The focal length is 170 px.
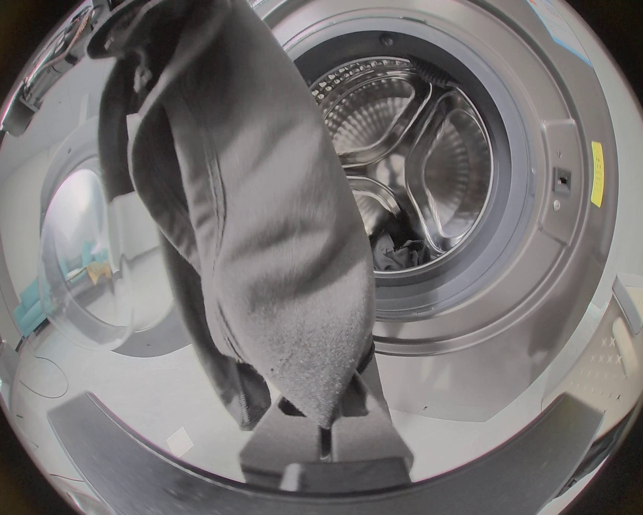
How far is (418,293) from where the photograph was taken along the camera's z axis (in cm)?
18.0

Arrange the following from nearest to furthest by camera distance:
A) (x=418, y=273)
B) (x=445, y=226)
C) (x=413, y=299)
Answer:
(x=413, y=299) < (x=418, y=273) < (x=445, y=226)

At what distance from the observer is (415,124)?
29.9 cm

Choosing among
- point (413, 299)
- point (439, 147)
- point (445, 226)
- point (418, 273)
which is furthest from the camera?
point (445, 226)

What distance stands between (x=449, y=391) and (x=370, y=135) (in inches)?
21.64

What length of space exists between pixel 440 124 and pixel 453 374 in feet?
1.57

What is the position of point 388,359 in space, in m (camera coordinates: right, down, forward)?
(0.099, 0.154, 0.231)

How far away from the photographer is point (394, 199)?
0.40m

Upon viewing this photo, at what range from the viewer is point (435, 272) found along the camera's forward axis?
0.20m

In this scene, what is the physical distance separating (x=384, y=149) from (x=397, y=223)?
18.7 centimetres

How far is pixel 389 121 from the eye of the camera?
12.89 inches

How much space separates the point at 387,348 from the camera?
0.22m

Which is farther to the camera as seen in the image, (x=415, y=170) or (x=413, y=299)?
(x=415, y=170)

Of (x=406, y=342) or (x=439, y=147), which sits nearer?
(x=406, y=342)

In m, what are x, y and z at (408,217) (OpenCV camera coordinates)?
(0.215, -0.100, 0.404)

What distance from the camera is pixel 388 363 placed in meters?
0.23

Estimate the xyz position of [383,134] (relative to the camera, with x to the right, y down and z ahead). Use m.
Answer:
(0.142, -0.286, 0.342)

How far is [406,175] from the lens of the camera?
356 millimetres

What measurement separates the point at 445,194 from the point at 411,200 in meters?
0.08

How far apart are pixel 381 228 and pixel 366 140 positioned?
0.748ft

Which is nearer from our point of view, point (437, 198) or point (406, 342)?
point (406, 342)

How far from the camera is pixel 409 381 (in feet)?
0.76

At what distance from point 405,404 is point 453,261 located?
31.5cm
